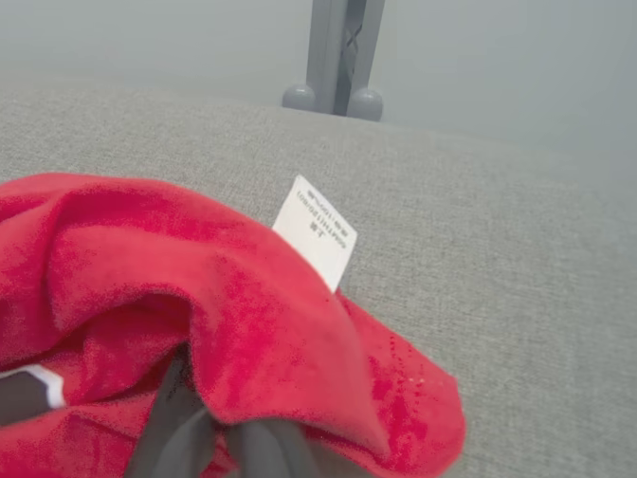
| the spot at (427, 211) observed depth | 24.9 cm |
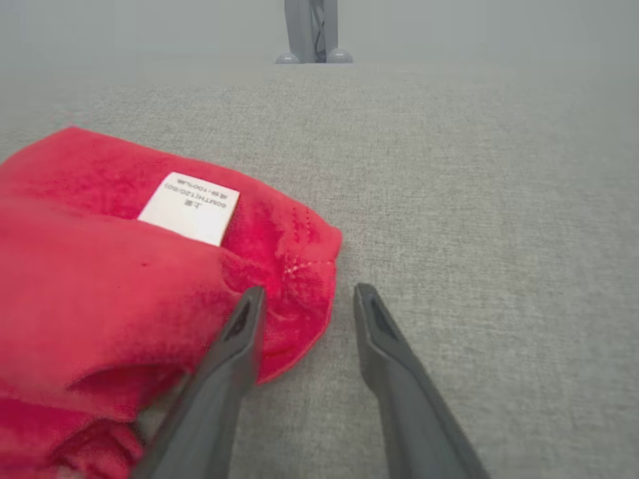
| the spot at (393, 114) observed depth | 18.4 cm |
